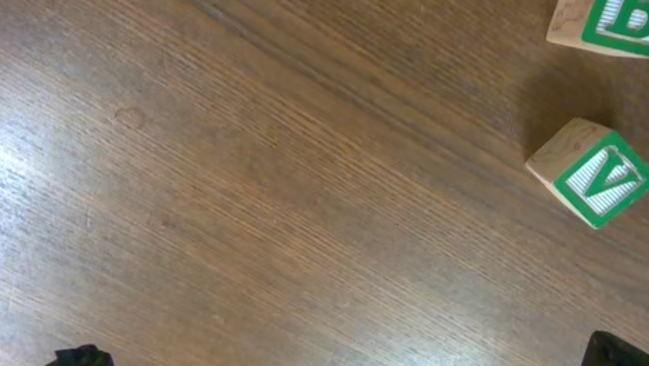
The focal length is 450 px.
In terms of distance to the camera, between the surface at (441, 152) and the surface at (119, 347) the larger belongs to the surface at (119, 347).
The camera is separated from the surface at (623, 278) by 215 millimetres.
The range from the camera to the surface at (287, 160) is 209 millimetres.
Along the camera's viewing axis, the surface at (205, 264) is 228 millimetres out.
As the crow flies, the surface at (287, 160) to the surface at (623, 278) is 175 millimetres.
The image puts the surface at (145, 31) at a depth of 196 millimetres.
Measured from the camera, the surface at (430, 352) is 236 millimetres away.
